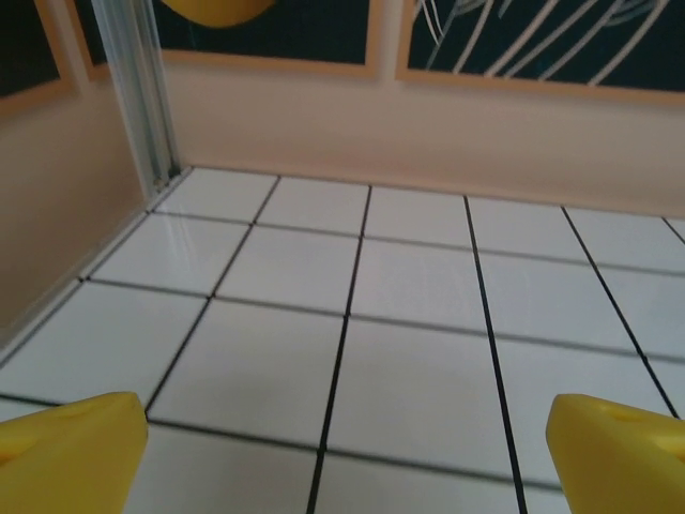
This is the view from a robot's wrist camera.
Prompt: Depth reading at pixel column 134, row 356?
Response: 262 mm

Prompt: Roughly how much farther back than pixel column 137, row 324 is pixel column 99, row 45?
Response: 119 mm

Prompt: How far does the camera sit from pixel column 239, row 390?
Response: 246 mm

Prompt: Find the depth of pixel column 353, row 228.
Response: 387 mm

Prompt: Q: distance between pixel column 137, row 324 and pixel column 201, row 304?
Response: 43 mm

Prompt: I'd like the distance from the camera to pixel column 432, row 160.
Response: 469 mm

